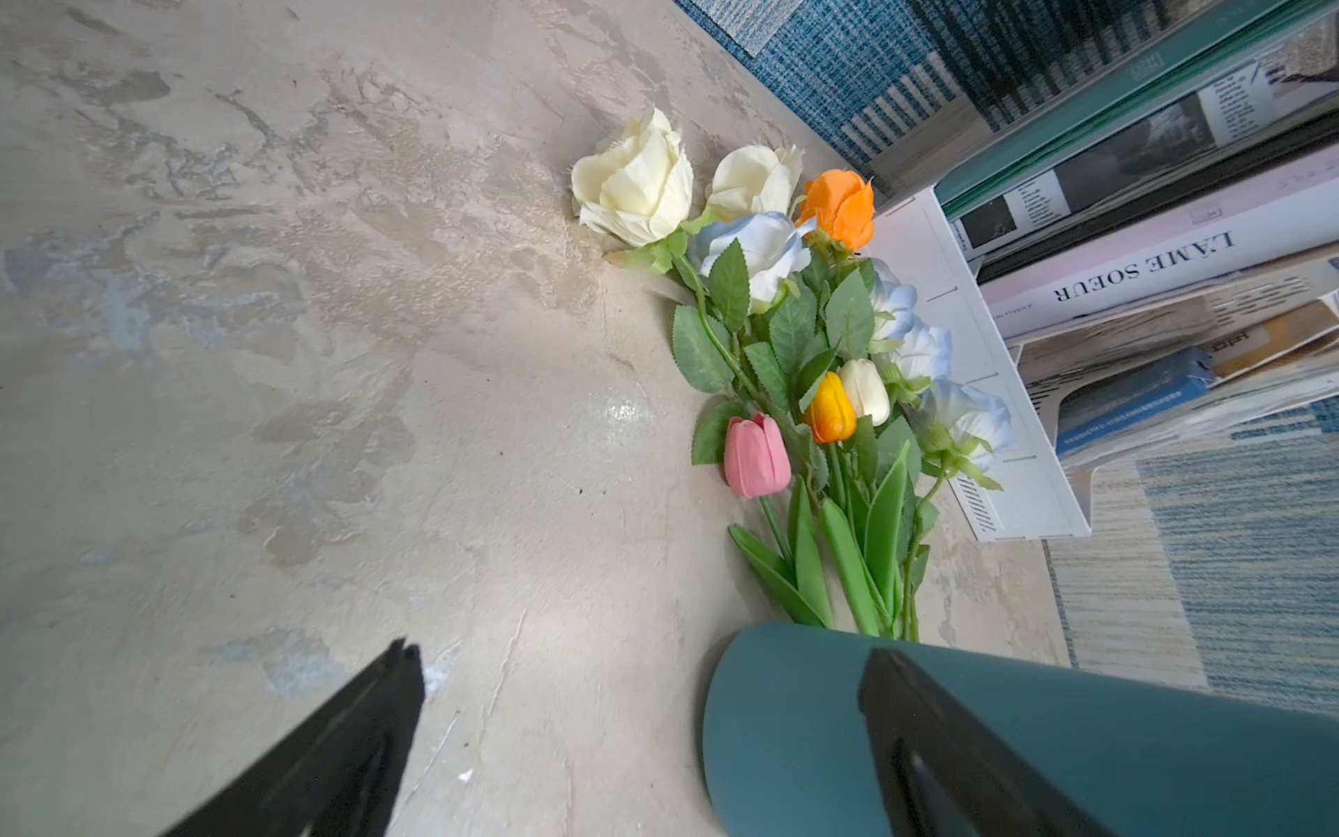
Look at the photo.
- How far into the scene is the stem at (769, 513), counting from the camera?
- 27 centimeters
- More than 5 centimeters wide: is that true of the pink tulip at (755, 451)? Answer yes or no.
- No
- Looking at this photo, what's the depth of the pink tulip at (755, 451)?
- 26 centimeters
